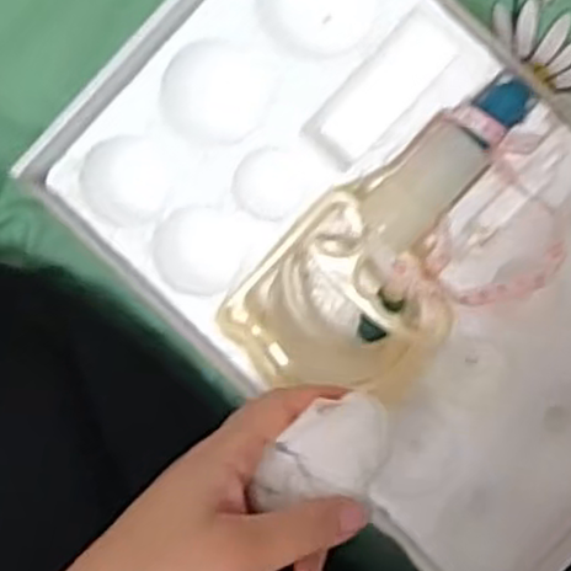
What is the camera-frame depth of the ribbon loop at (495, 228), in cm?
46.1
